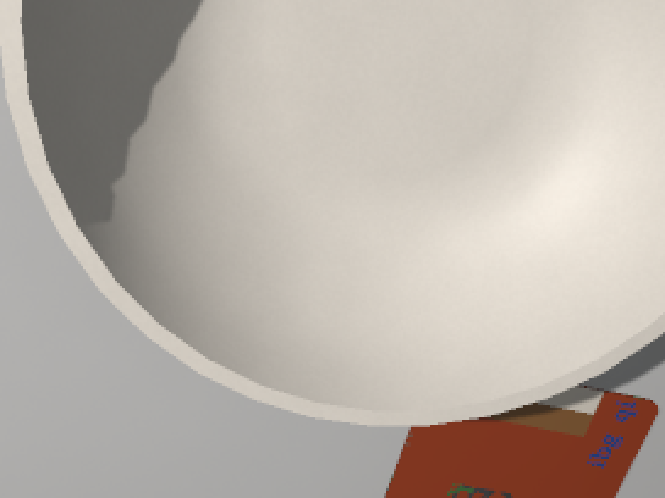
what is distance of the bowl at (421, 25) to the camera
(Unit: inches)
5.3
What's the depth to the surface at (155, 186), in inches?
5.1
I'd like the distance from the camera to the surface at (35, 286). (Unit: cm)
15.1
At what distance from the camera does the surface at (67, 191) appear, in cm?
11.2
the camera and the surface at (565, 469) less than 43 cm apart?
yes
